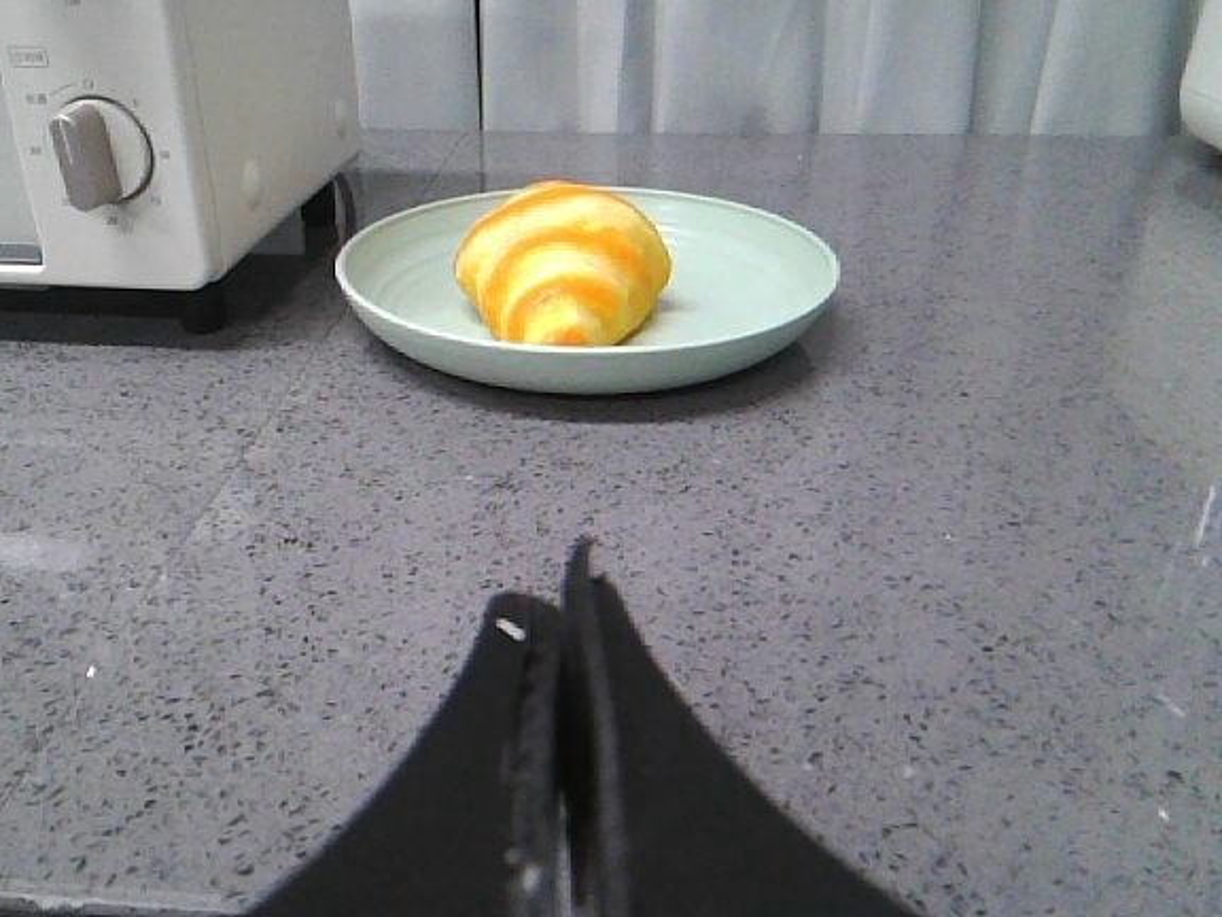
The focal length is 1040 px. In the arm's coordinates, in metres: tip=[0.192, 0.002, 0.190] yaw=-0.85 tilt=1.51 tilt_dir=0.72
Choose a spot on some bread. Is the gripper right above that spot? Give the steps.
Bread: at (565, 264)
Spot straight below the gripper: below the image
Offset right in the image ≈ 0.005 m
Offset up in the image ≈ 0.265 m
Image right, in the arm's axes = (cos(yaw), sin(yaw)) = (cos(-0.85), sin(-0.85)) = (0.660, -0.751)
Image up, in the arm's axes = (-sin(yaw), cos(yaw)) = (0.751, 0.660)
Move = offset right × image right + offset up × image up = 0.005 × (0.660, -0.751) + 0.265 × (0.751, 0.660) = (0.202, 0.171) m
New position = tip + move = (0.192, 0.002) + (0.202, 0.171) = (0.394, 0.173) m
Length of the move = √(0.202² + 0.171²) = 0.265 m
Lined up (within 0.02 m)? 0.265 ≥ 0.02, so no
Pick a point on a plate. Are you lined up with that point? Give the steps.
Plate: at (752, 274)
Spot straight below the gripper: below the image
Offset right in the image ≈ 0.085 m
Offset up in the image ≈ 0.333 m
Image right, in the arm's axes = (cos(yaw), sin(yaw)) = (cos(-0.85), sin(-0.85)) = (0.660, -0.751)
Image up, in the arm's axes = (-sin(yaw), cos(yaw)) = (0.751, 0.660)
Move = offset right × image right + offset up × image up = 0.085 × (0.660, -0.751) + 0.333 × (0.751, 0.660) = (0.306, 0.156) m
New position = tip + move = (0.192, 0.002) + (0.306, 0.156) = (0.498, 0.158) m
Length of the move = √(0.306² + 0.156²) = 0.343 m
Lined up (within 0.02 m)? 0.343 ≥ 0.02, so no
